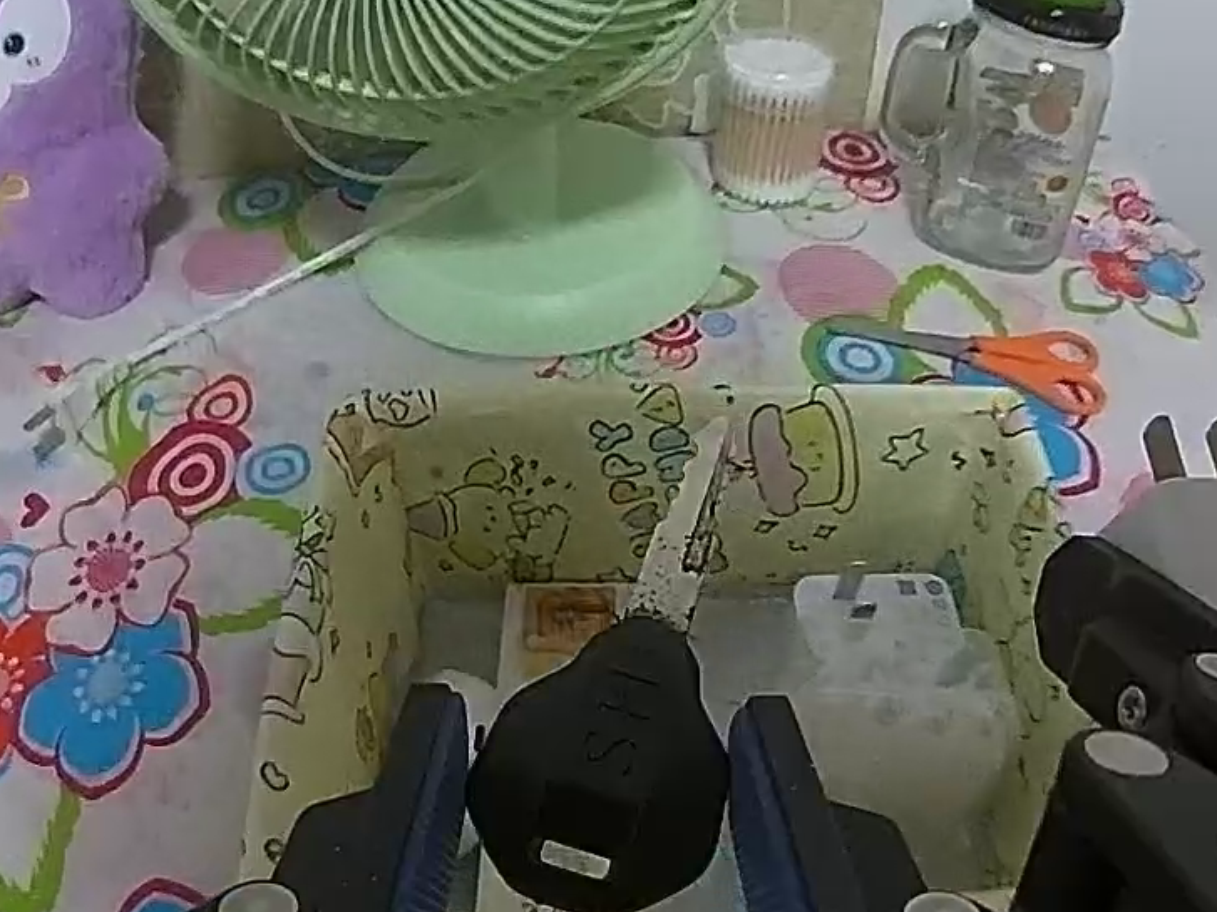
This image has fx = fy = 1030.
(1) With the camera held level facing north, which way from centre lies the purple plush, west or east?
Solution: west
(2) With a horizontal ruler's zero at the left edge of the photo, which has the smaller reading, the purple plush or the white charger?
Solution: the purple plush
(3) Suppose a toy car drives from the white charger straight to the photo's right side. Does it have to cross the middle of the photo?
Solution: no
